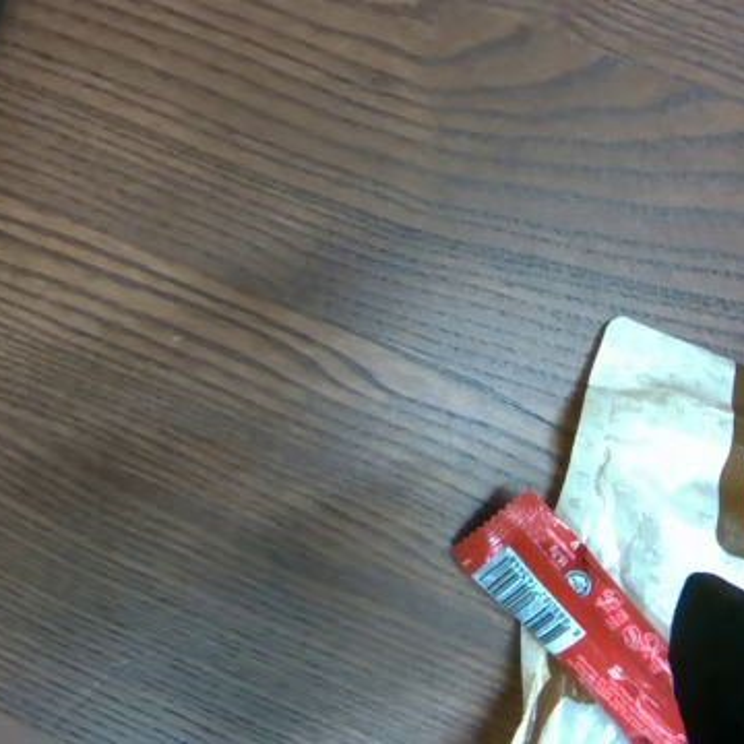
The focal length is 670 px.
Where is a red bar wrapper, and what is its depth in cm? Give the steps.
Location: (523, 556)
Edges: (559, 655), (622, 593)
Size in pixels = √((622 − 559)² + (655 − 593)²) = 88 px
Real size ≈ 2.7 cm
Depth = focal length × real size / size in pixels = 670 × 2.7 / 88 = 20.6 cm
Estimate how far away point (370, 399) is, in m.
0.224
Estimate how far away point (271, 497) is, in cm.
22.3
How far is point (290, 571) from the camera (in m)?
0.221
